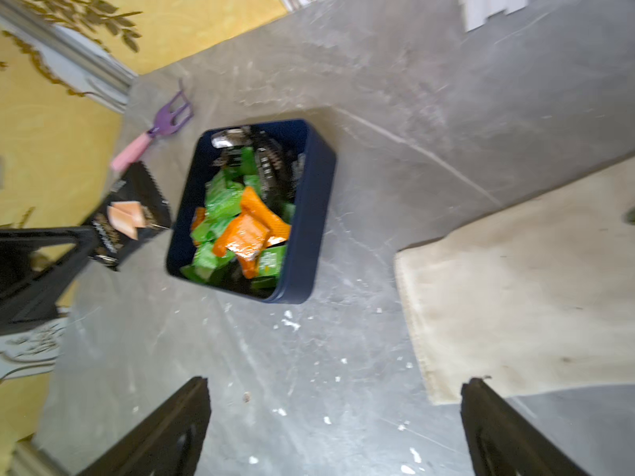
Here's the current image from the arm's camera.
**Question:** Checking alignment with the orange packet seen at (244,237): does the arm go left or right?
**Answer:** Aligning the TCP with the orange packet seen at (244,237) requires a shift to the left.

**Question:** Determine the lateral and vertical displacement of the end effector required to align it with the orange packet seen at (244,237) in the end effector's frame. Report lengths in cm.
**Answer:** To center the orange packet seen at (244,237) on the tool axis, the gripper moves 10 cm to the left and 4 cm down.

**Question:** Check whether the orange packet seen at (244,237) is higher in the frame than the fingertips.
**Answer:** Yes.

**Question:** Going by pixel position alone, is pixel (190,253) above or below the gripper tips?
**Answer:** Pixel (190,253) appears above the gripper tips in the photo.

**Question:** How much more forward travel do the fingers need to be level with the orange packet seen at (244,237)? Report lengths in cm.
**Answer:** Ignoring sideways offset, the orange packet seen at (244,237) is ahead of the fingertips along the approach axis by 21 cm.

